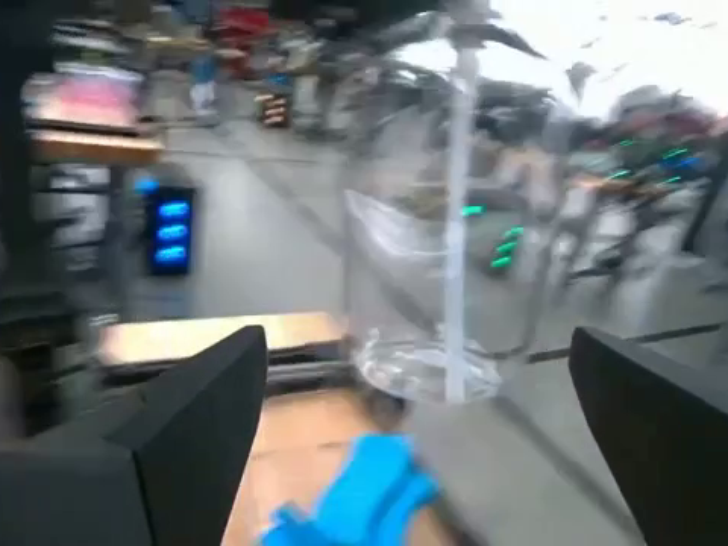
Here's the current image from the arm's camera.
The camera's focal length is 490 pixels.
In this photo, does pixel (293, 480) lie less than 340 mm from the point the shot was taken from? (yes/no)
no
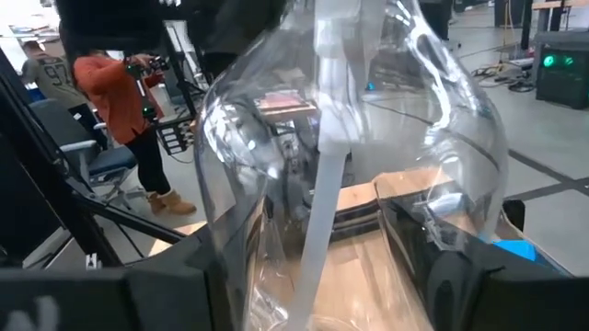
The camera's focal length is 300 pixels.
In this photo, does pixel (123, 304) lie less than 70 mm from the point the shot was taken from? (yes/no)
yes
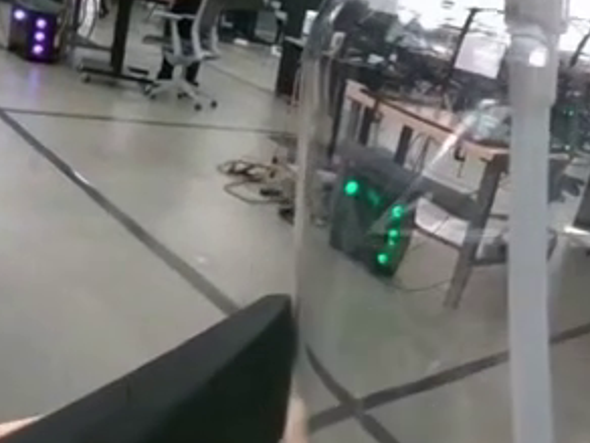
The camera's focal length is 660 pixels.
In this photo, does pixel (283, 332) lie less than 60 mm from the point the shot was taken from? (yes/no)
no
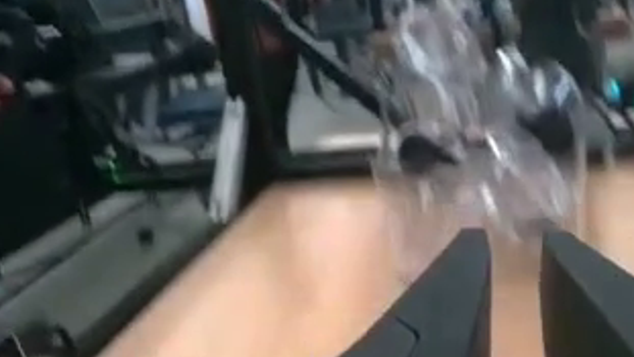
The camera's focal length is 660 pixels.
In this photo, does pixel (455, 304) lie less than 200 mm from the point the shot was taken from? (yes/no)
yes
